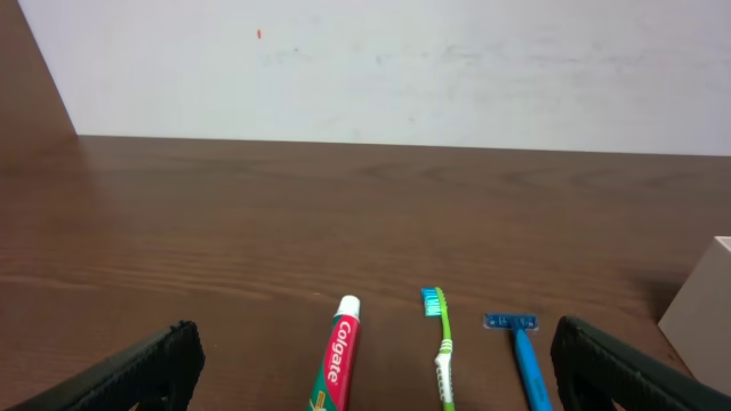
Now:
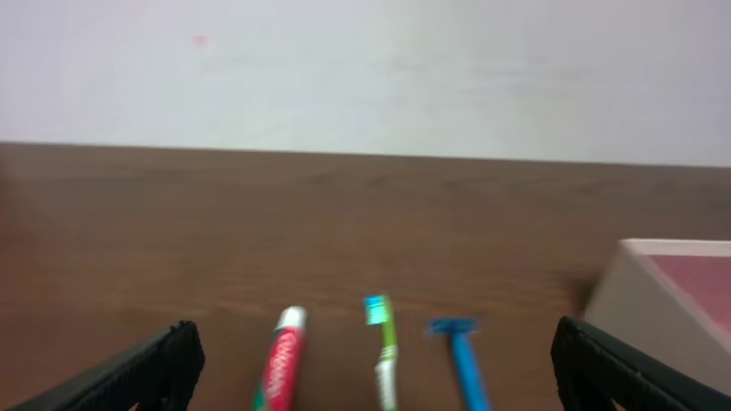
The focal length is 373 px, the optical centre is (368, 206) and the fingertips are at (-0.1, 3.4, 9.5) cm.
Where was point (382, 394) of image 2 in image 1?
[441, 386]
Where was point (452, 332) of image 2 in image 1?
[514, 328]
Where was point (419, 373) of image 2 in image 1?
[479, 368]
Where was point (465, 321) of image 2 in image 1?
[527, 317]
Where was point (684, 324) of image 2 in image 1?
out of view
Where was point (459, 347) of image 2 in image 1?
[521, 343]
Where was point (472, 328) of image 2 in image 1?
[535, 324]
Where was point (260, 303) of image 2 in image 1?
[317, 290]
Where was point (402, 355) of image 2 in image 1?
[456, 349]
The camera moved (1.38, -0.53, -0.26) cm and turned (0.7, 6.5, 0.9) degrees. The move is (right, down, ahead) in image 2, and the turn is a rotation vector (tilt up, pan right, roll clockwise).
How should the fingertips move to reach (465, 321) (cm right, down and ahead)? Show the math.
Same point in image 1: (527, 317)
Lens distortion: small, but the point shifts too little to triangulate reliably
Depth by eye ≈ 31.1 cm
Right of the camera = (x − centre x) × depth / focal length = (465 − 368) × 31.1 / 373 = 8.1 cm
Down from the camera = (y − centre y) × depth / focal length = (321 − 206) × 31.1 / 373 = 9.6 cm
From the fingertips = (right, down, depth) − fingertips = (8.1, 9.6, 31.1) − (-0.1, 3.4, 9.5) = (8.2, 6.2, 21.6) cm
Between the fingers? no
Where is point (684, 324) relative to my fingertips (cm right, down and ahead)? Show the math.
Same point in image 1: out of view, so can't triangulate
Depth by eye ≈ 22.8 cm
Right of the camera ≈ 19.6 cm
Down from the camera ≈ 7.4 cm
From the fingertips = (right, down, depth) − fingertips = (19.6, 7.4, 22.8) − (-0.1, 3.4, 9.5) = (19.7, 4.0, 13.3) cm
Between the fingers? no
